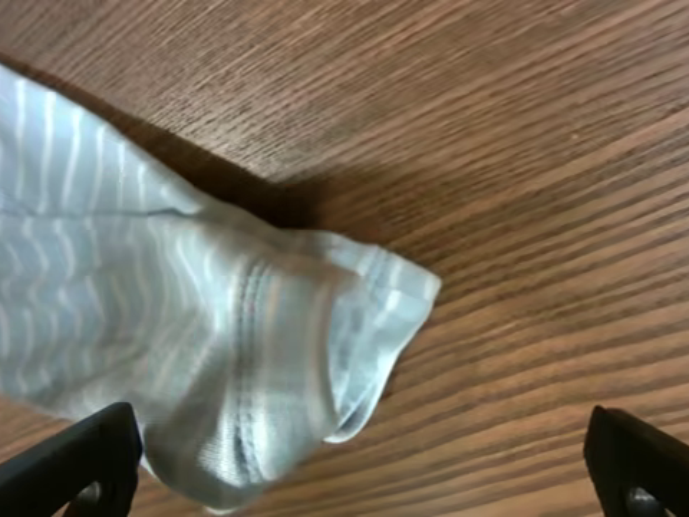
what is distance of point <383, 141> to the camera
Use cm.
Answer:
12.6 cm
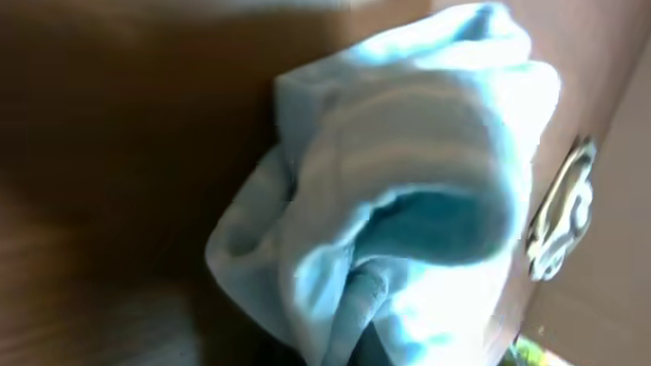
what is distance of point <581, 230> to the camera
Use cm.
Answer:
51.2 cm
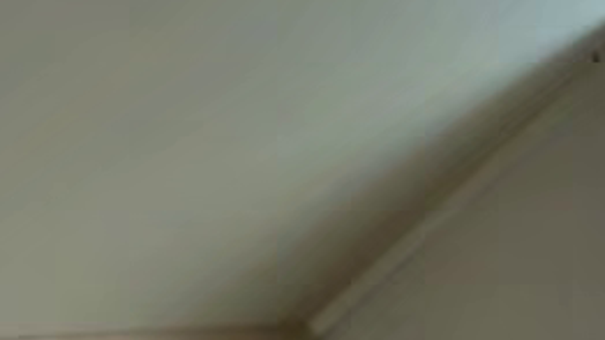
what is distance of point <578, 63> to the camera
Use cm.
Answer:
109.6 cm
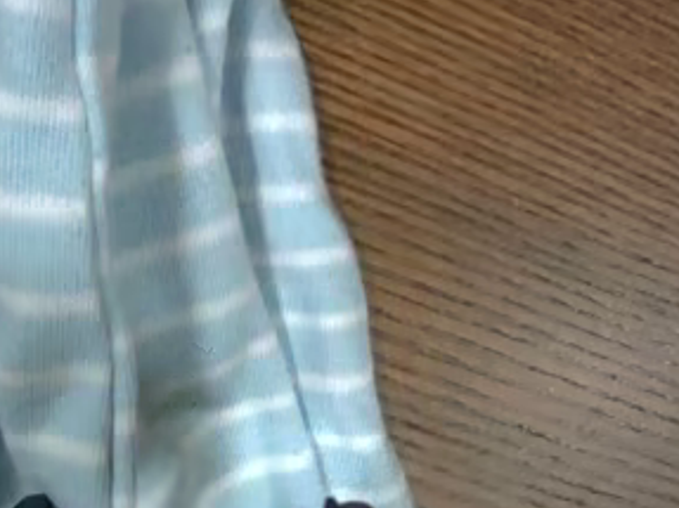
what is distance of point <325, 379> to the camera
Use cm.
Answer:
11.8 cm
